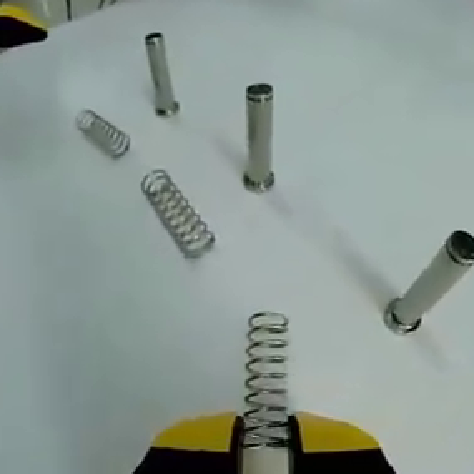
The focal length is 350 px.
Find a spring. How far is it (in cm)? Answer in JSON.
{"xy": [268, 360], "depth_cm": 13.5}
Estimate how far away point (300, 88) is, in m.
0.239
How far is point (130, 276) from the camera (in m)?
0.155
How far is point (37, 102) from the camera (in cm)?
24.9
